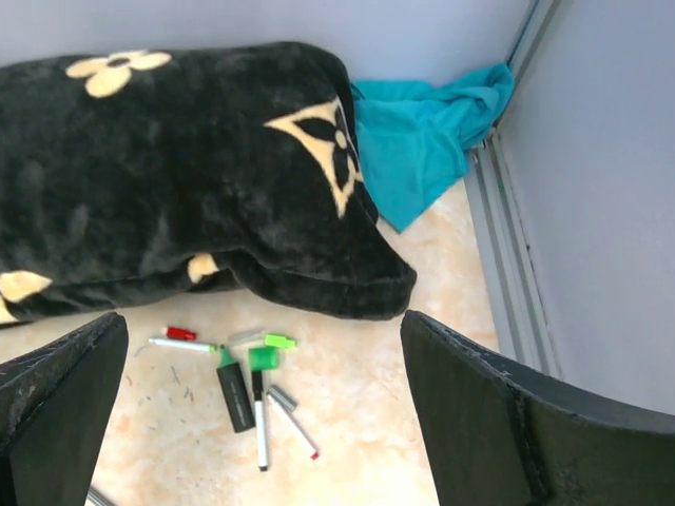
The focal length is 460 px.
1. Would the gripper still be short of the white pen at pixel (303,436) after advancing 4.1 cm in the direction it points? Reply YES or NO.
YES
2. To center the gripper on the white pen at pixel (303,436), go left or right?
right
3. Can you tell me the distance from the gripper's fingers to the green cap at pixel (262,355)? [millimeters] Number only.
385
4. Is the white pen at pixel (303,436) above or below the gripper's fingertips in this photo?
below
